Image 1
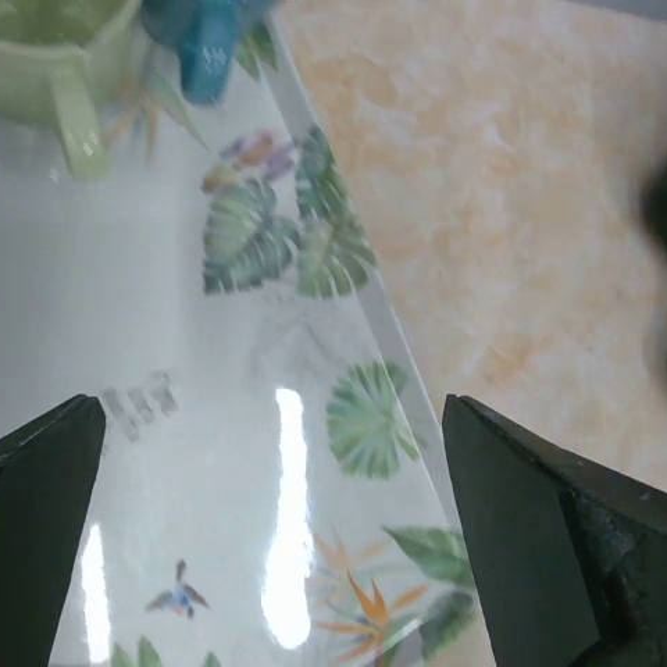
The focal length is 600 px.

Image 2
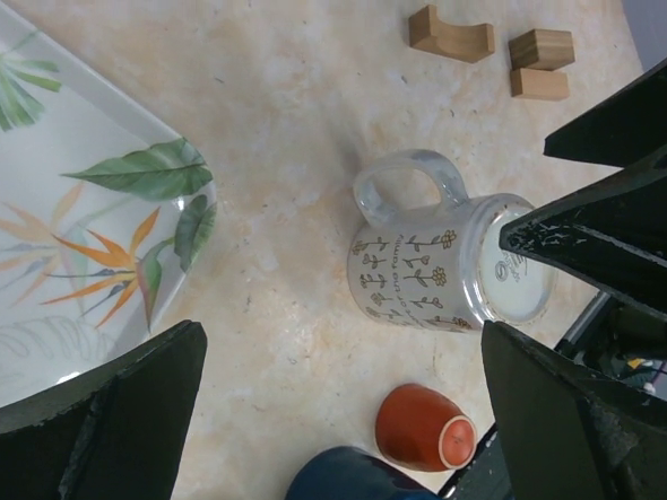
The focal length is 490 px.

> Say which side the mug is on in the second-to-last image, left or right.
left
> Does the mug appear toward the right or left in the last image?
right
